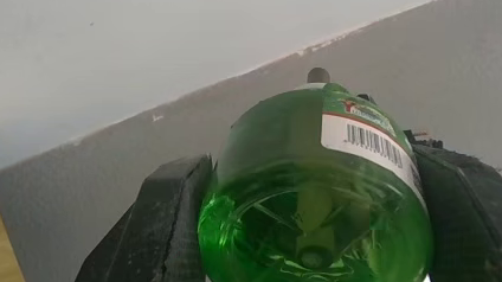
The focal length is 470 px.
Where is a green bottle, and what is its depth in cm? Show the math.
Position in the image: (315, 238)
Edge pixels: (198, 235), (419, 183)
Span in the image = √((419 - 198)² + (235 - 183)²) = 227 px
Real span ≈ 3.9 cm
Distance from the camera = focal length × real span / span in the image = 470 × 3.9 / 227 = 8.1 cm
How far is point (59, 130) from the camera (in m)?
0.595
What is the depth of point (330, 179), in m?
0.075
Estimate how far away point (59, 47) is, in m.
0.368
